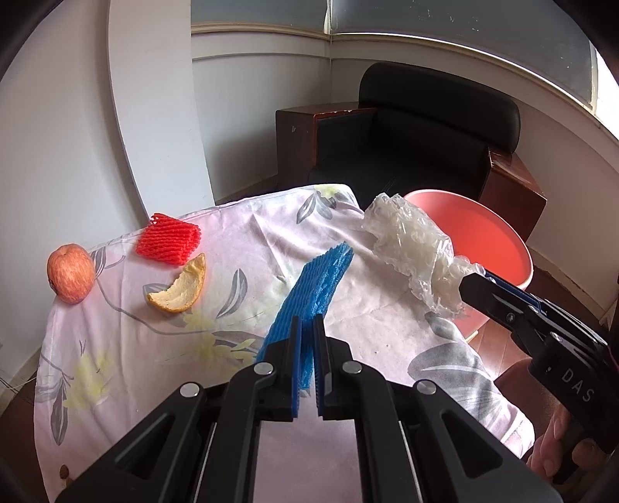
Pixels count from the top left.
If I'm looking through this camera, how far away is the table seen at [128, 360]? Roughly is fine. ~7 in.
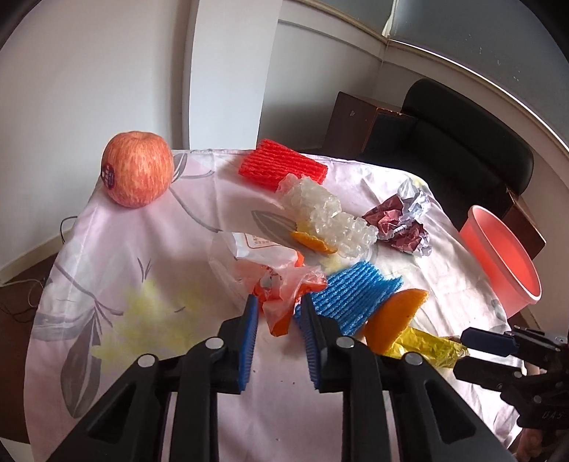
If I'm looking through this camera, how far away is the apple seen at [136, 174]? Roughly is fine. ~7 in.
